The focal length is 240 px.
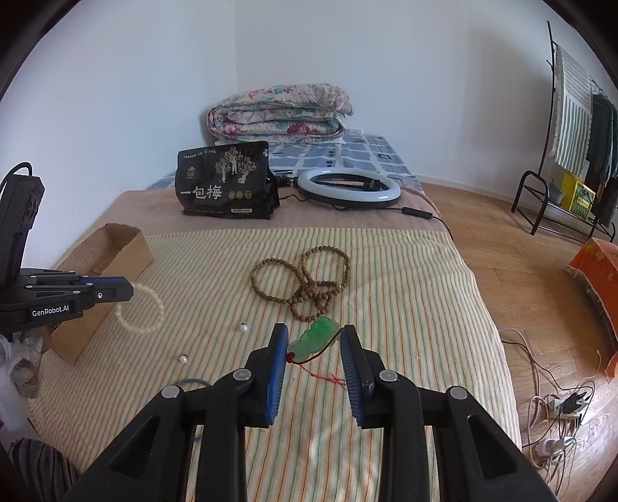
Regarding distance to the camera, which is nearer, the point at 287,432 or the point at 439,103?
the point at 287,432

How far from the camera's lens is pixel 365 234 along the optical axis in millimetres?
404

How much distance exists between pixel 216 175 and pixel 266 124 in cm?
79.1

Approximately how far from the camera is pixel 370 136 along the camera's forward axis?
131.6 centimetres

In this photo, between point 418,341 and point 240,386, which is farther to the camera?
point 418,341

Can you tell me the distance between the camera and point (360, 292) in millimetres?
302

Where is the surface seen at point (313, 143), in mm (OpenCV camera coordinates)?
(15, -621, 1071)

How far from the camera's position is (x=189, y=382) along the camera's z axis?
0.208 metres

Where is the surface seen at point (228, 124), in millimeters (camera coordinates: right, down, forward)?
(-419, -741, 1019)

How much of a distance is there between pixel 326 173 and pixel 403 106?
1.159 metres

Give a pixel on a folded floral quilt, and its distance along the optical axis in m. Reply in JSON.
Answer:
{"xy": [280, 112], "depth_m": 0.984}

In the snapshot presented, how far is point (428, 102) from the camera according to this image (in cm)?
115.8

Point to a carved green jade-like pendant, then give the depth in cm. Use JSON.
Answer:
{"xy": [315, 338], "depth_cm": 12.2}

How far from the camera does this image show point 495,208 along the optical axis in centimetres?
131.5

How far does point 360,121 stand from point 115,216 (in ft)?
4.875

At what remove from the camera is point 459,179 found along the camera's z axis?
146.7 cm

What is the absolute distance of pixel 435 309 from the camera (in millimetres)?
277

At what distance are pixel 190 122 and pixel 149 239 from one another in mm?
874

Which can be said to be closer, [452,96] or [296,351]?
[296,351]

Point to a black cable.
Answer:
[417,212]

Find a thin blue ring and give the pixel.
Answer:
[191, 381]
